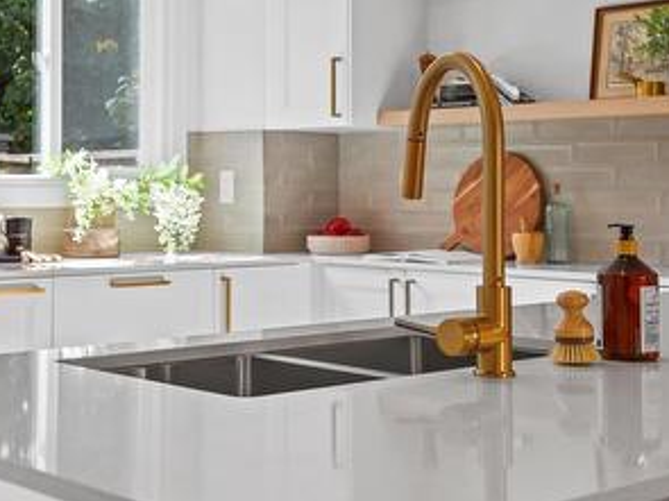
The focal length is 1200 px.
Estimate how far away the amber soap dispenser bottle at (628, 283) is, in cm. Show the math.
Edges: (627, 222), (627, 361)
True size across the line of sight ≈ 18.6 cm
Apparent size = 361 − 222 = 139 px
Distance = focal length × true size / apparent size = 1200 × 18.6 / 139 = 160.6 cm
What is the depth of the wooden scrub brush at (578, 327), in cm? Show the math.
Edges: (575, 289), (575, 366)
True size across the line of sight ≈ 10.3 cm
Apparent size = 366 − 289 = 77 px
Distance = focal length × true size / apparent size = 1200 × 10.3 / 77 = 160.5 cm
